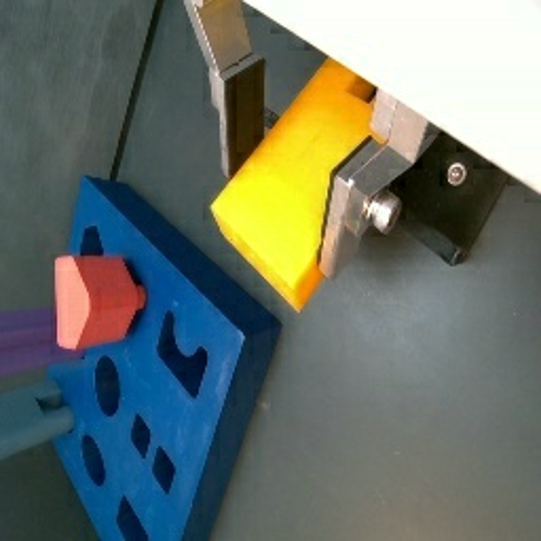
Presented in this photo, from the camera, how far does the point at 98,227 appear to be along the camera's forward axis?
1.030 ft

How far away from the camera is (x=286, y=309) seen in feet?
0.85

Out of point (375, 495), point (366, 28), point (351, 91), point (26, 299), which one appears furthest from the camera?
point (26, 299)

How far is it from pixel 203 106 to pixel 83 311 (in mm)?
168

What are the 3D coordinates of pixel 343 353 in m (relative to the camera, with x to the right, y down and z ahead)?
(0.056, 0.043, 0.234)

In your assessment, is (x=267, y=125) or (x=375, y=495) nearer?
(x=267, y=125)

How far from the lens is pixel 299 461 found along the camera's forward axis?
0.26 m

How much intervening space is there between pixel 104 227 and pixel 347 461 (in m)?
0.26

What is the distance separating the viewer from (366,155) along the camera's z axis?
11.7 centimetres

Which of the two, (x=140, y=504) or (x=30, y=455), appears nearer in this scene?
(x=140, y=504)

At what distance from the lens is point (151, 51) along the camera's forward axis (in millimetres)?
342

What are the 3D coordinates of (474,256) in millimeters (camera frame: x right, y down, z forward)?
(121, -7, 189)

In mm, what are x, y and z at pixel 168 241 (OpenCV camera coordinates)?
(-84, -20, 290)

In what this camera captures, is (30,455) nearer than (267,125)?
No

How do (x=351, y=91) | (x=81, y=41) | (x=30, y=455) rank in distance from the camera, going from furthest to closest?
1. (x=30, y=455)
2. (x=81, y=41)
3. (x=351, y=91)

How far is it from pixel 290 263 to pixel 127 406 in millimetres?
222

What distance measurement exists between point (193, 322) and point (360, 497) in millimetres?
151

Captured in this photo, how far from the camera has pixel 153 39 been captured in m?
0.34

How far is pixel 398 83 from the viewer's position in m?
0.07

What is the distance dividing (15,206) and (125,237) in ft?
0.58

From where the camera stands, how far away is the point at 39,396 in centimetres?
34.4

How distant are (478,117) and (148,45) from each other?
36.0 centimetres

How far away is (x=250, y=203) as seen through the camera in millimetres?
155
